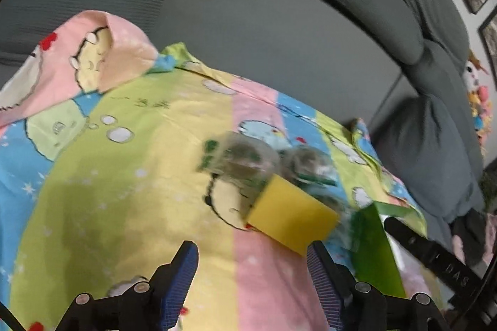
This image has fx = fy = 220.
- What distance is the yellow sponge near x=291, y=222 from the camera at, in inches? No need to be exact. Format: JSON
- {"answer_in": 10}
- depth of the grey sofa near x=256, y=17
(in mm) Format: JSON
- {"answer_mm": 404}
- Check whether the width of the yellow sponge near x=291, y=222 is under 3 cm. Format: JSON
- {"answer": false}
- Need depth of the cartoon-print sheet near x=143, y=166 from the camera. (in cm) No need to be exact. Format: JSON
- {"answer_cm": 24}
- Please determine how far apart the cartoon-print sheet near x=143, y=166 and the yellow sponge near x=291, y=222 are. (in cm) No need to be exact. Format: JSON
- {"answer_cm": 19}
